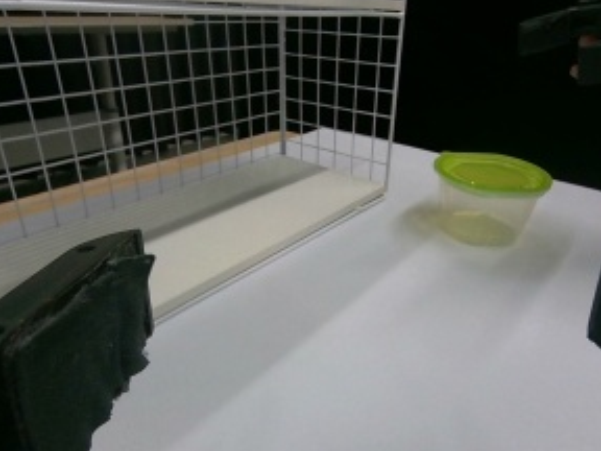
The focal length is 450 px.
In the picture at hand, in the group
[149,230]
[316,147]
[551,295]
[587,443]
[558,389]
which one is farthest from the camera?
[316,147]

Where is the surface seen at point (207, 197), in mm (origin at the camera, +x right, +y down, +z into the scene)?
(-91, -28, 458)

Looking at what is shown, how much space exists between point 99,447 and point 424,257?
0.28m

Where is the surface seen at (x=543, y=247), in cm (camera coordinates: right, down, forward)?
(22.6, 2.0, 40.6)

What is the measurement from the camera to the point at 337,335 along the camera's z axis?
0.970 ft

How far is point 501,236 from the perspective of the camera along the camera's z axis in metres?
0.40

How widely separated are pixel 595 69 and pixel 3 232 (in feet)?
1.47

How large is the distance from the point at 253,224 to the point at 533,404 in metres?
0.26

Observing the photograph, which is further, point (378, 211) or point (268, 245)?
point (378, 211)

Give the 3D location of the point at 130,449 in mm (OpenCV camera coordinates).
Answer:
(-81, 107, 219)

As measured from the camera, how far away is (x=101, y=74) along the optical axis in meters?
0.48

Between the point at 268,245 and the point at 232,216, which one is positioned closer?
the point at 268,245

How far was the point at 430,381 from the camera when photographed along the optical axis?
259mm

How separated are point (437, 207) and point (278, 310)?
0.24 metres

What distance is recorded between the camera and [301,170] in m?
0.53

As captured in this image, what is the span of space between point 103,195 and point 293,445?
0.33 meters

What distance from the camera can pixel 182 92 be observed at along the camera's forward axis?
57.0 centimetres

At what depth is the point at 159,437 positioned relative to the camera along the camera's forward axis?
0.738 feet

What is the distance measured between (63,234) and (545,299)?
0.39 meters

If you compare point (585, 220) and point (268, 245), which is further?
point (585, 220)

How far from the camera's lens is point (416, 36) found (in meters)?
0.81

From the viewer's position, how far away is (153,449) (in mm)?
219

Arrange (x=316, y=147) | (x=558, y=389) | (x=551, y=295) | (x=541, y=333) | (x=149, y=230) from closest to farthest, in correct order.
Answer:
(x=558, y=389), (x=541, y=333), (x=551, y=295), (x=149, y=230), (x=316, y=147)
